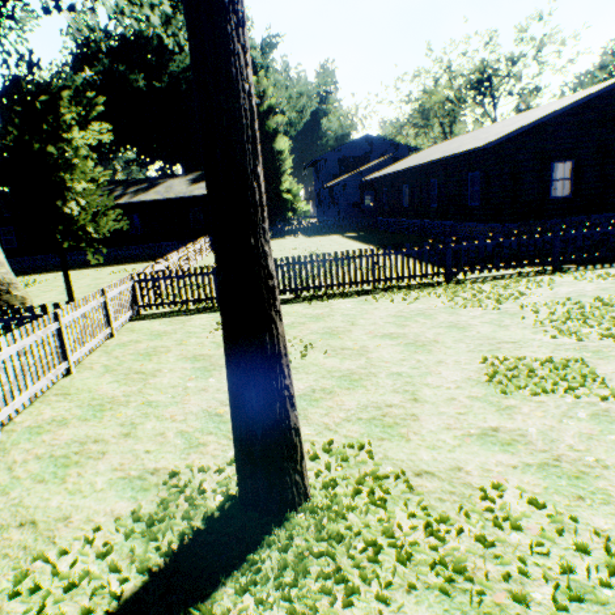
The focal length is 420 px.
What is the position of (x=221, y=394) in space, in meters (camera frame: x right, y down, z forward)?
(-1.39, 1.40, 6.63)

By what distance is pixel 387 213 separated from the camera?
118ft

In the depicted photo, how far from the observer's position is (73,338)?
848 cm

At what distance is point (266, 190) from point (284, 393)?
136 ft

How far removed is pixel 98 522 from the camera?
396cm

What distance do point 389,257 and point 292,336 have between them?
561 centimetres

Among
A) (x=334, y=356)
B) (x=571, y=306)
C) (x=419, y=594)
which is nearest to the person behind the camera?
(x=419, y=594)

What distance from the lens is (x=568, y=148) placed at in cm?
1889

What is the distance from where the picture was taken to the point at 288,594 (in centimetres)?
304

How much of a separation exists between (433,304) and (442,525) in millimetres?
7863

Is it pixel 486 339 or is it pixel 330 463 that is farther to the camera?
pixel 486 339

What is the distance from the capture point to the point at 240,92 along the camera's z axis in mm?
3101

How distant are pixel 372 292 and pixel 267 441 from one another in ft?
32.1

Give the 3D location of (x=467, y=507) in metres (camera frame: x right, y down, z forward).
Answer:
(1.44, 1.81, 3.88)

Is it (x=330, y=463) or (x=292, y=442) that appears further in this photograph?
(x=330, y=463)

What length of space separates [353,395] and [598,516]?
3.14 meters

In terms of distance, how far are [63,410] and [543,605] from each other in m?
6.59

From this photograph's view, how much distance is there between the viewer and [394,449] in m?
4.83

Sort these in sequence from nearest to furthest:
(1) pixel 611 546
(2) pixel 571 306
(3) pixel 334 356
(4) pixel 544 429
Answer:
(1) pixel 611 546, (4) pixel 544 429, (3) pixel 334 356, (2) pixel 571 306

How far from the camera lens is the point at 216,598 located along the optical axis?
306cm

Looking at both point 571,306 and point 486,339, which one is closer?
point 486,339

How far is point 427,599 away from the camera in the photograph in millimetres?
3017

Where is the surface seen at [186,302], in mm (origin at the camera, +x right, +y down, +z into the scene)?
(-3863, -141, 13044)
